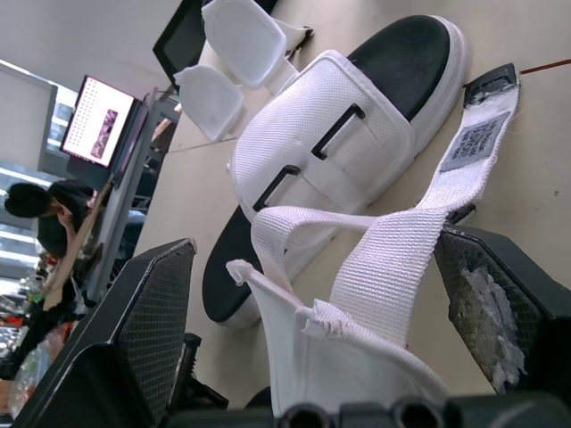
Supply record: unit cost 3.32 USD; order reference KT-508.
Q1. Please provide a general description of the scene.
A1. A white and black slipper-like item lies on a pale surface, with a white woven strap and a white piece held in front of it between two black gripper jaws. Further white pieces rest near the top of the view. In the background, which appears turned on its side, a dark-haired person is near a desk with a lit screen.

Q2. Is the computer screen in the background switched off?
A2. No, the screen in the background is lit.

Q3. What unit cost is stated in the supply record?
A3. The stated unit cost is 3.32 USD.

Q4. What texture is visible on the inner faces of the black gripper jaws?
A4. A fine grid texture

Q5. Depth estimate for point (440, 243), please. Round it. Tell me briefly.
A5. 4 inches or so.

